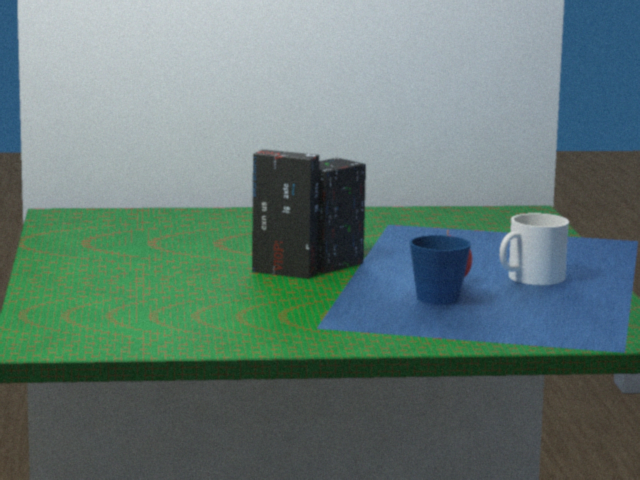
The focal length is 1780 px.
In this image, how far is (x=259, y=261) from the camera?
8.971 feet

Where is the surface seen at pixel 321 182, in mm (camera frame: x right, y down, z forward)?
(2, -88, 2711)

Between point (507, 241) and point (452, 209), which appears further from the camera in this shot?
point (452, 209)

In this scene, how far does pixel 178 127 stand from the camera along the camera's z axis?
314.2cm

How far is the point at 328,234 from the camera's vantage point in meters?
2.730

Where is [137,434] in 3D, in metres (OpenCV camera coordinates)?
(-0.336, 0.358, 3.279)

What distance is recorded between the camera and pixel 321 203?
2719 mm

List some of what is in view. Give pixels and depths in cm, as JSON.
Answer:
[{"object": "mug", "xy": [536, 249], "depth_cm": 269.1}]

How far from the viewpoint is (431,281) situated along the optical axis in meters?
2.580

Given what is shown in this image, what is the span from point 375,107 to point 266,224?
531mm

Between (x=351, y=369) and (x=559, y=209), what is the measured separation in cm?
409.8

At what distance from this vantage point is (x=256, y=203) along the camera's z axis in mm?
2713

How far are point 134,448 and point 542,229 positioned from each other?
0.992 metres

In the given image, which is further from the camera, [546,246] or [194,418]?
[194,418]

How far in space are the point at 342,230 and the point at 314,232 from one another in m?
0.058

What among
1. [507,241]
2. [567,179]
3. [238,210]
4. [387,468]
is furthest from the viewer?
[567,179]

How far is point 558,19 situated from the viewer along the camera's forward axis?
3.159 m

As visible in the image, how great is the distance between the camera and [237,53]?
10.232 feet
